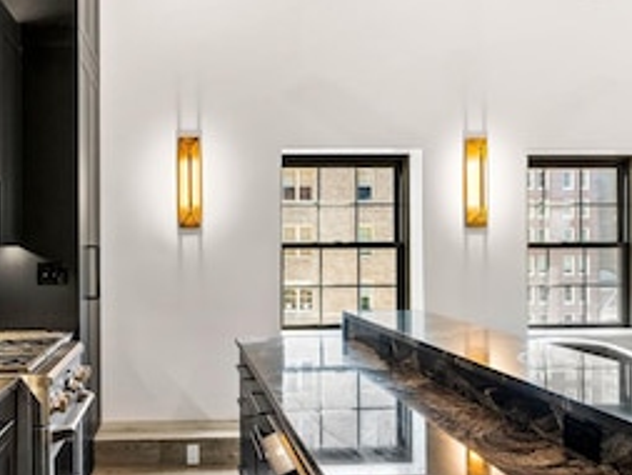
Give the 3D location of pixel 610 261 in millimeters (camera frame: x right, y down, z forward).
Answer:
(2165, 180, 6260)

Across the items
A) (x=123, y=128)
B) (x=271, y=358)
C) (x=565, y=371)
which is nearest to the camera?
(x=565, y=371)

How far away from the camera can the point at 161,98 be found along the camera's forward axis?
5202 mm

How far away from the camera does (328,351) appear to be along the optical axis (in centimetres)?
350

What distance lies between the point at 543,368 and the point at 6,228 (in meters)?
2.65

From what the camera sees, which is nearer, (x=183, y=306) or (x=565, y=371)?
(x=565, y=371)

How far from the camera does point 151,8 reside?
520 cm

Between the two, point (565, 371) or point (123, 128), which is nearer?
point (565, 371)

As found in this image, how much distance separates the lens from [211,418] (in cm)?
529

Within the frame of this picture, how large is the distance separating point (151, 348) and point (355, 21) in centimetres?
268

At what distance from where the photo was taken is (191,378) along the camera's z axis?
5.27 m

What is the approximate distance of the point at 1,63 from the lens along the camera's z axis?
3601mm

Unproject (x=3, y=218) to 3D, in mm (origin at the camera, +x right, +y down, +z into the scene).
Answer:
(-1555, -94, 3654)

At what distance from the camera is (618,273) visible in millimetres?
6268

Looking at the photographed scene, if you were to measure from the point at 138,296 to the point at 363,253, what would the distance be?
171 cm

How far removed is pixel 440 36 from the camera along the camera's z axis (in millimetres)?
5660

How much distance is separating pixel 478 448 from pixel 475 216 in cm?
389

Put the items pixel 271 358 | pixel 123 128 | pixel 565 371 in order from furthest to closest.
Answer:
pixel 123 128, pixel 271 358, pixel 565 371

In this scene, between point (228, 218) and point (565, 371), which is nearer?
point (565, 371)

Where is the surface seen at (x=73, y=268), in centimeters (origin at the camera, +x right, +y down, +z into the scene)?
(-134, 17, 411)

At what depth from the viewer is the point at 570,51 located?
19.2ft

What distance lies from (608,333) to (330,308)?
6.39 ft

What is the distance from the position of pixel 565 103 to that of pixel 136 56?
3.05 meters
